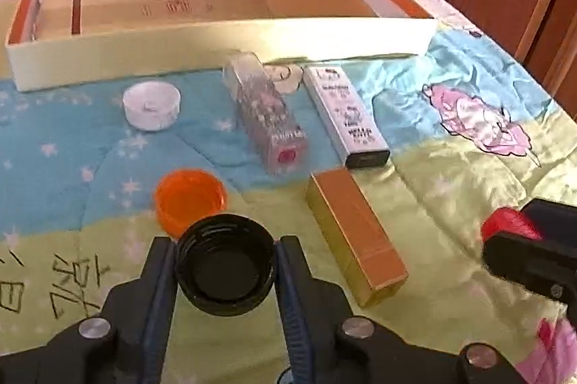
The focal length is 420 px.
Q: Splitting the image down the middle and listing items per half, on which half's list, right or left, does the white cap located at [151, 106] not appear?
A: Right
Q: Sweeping sideways from the photo's centre, which direction gets you to the white cap located at [151, 106] before you hit the edge, right or left?
A: Left
Q: A rangefinder aimed at the black cap located at [226, 263] accidentally measured the white cap located at [151, 106] instead. Is the resulting reading for the black cap located at [226, 263] too low or too high?
A: Too high
